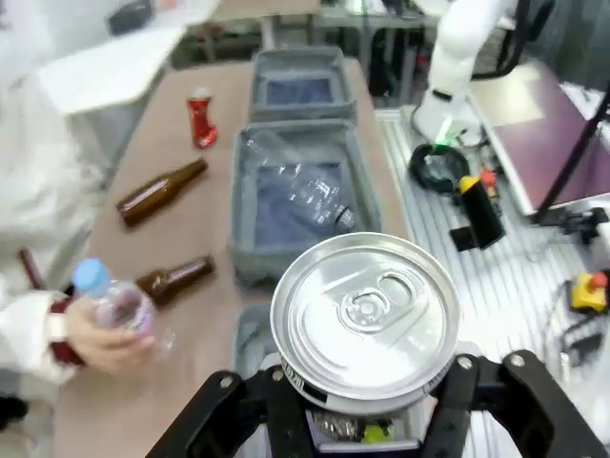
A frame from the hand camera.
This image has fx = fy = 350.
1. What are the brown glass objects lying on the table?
Bottles
2. 0.08 metres: is the spot located at column 365, row 319 farther than that from the camera?
yes
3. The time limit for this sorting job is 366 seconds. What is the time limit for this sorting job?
366 seconds
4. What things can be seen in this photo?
Cans, brown bottles, clear plastic bottles, grey bins, a person's hand, a table, a gripper, a white robot arm, cables
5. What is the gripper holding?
A silver-topped drink can
